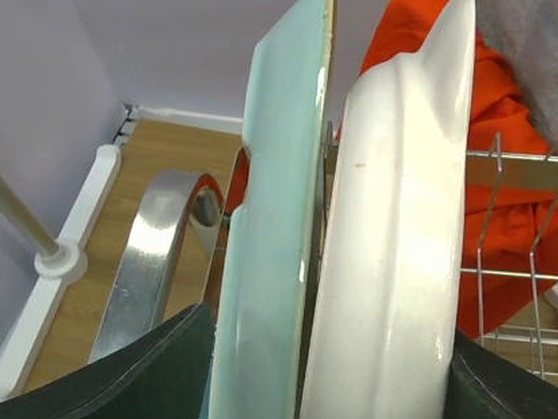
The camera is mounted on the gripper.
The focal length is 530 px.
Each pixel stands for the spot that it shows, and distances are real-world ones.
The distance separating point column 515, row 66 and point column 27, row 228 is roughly 53.2 centimetres.
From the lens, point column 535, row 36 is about 33.8 centimetres away.
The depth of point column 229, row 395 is 13.3 centimetres.
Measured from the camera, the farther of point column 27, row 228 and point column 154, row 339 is point column 27, row 228.
